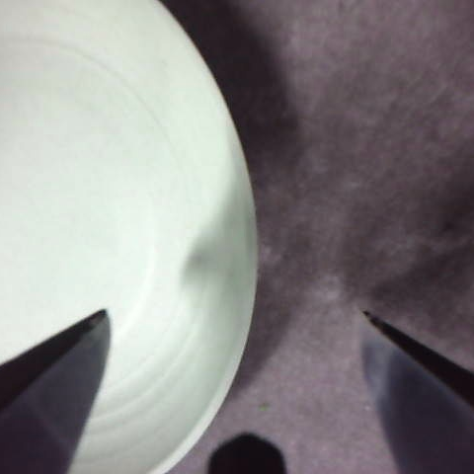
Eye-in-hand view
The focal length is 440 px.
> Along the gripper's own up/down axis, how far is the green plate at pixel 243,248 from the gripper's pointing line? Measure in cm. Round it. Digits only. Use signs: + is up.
+2
